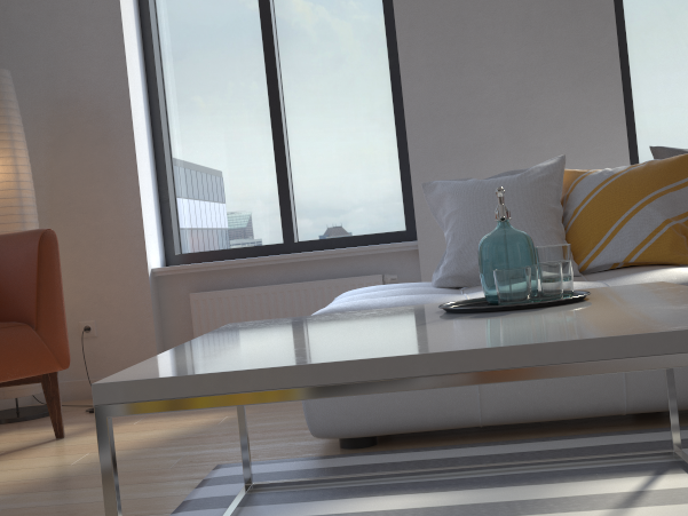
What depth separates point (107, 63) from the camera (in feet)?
16.0

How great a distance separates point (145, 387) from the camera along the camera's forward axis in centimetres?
151

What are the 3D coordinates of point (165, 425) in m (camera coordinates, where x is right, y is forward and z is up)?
(-0.69, 3.88, -0.64)

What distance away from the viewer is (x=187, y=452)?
3.27 m

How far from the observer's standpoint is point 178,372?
1557 millimetres

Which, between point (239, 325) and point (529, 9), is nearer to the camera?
point (239, 325)

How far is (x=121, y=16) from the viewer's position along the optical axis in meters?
4.86

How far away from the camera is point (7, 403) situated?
15.9 feet

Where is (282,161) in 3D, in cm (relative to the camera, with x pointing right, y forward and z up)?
(-32, 516, 49)

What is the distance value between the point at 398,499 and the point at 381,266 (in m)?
2.63

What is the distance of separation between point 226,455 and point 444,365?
1.81 m

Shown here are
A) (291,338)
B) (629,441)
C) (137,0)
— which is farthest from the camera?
(137,0)

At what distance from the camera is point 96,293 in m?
4.90

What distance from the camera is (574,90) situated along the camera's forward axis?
15.4ft

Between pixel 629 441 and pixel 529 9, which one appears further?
pixel 529 9

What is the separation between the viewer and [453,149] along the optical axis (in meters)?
4.75

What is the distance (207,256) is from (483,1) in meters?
1.85

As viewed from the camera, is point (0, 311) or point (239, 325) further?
point (0, 311)

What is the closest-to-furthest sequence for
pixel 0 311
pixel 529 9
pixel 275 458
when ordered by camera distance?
pixel 275 458 < pixel 0 311 < pixel 529 9

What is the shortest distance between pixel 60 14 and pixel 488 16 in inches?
80.7

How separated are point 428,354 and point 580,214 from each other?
224 centimetres

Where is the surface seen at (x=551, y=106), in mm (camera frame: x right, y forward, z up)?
(955, 4709, 697)

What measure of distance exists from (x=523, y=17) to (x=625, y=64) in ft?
2.30
